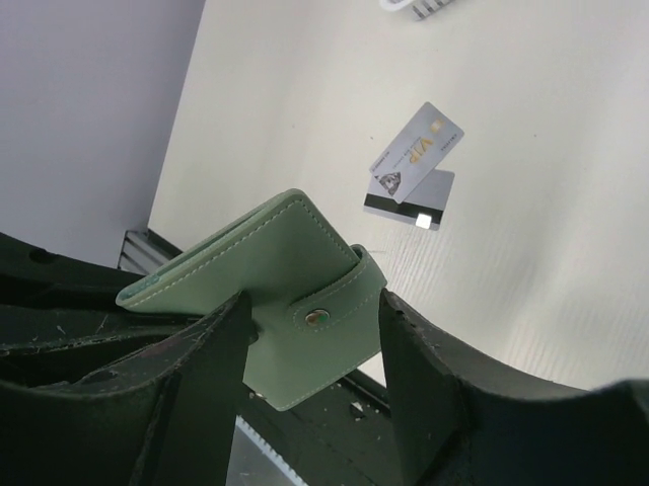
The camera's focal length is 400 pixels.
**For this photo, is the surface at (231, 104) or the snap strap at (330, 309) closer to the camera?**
The snap strap at (330, 309).

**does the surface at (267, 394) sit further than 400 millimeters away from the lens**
No.

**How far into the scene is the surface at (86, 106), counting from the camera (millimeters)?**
637 millimeters.

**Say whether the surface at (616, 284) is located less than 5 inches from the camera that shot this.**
No.

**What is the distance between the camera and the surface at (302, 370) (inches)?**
7 inches.

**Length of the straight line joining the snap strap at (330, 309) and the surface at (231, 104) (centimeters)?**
49 centimeters.

